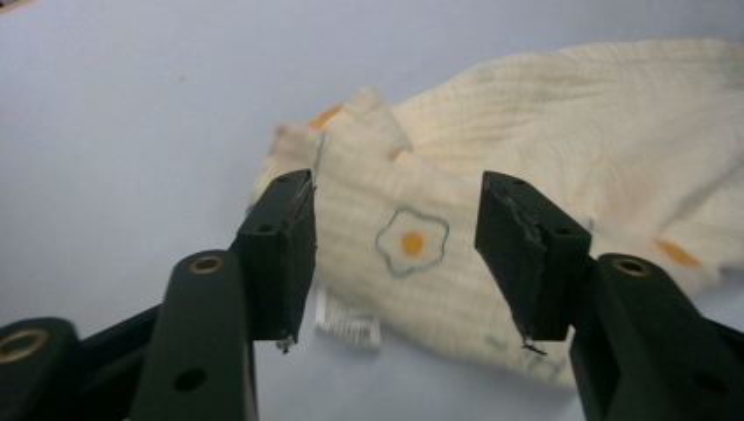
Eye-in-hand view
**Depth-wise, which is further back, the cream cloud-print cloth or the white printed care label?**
cream cloud-print cloth

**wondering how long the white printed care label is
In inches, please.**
1.3

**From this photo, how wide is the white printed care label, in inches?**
0.6

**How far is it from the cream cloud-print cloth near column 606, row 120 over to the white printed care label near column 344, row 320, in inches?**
7.7

